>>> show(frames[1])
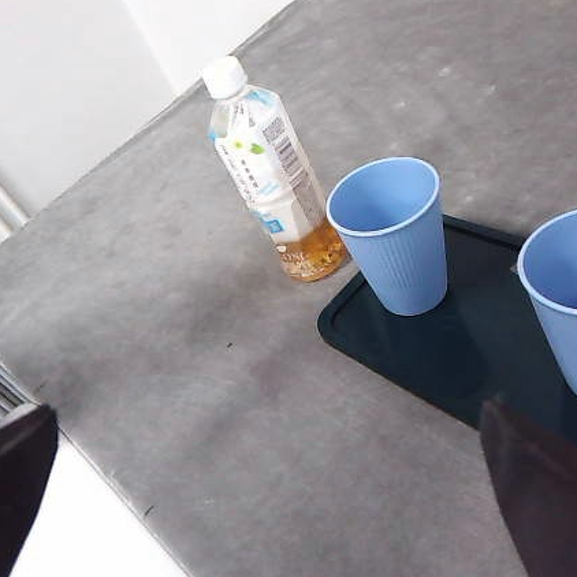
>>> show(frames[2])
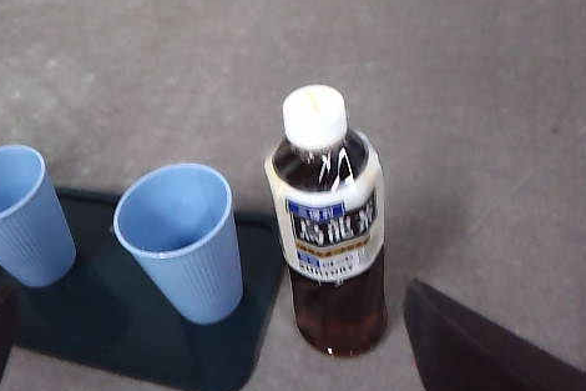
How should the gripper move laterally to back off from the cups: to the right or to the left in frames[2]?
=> right
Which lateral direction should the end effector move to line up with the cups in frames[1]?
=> right
